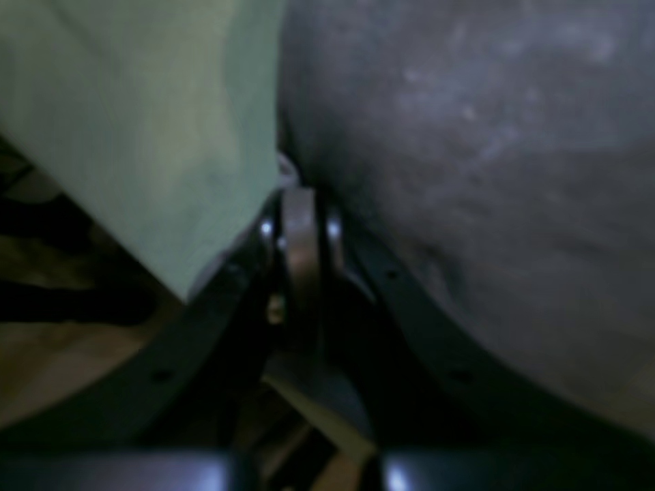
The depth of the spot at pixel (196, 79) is 16.7 cm.
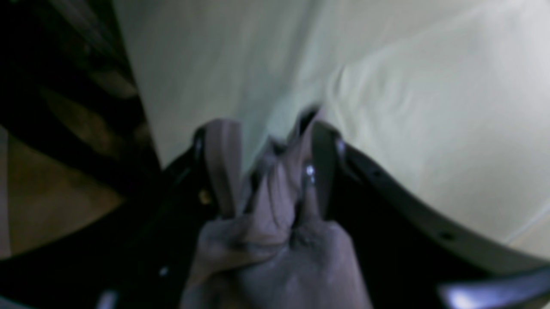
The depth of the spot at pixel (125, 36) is 29.4 cm.
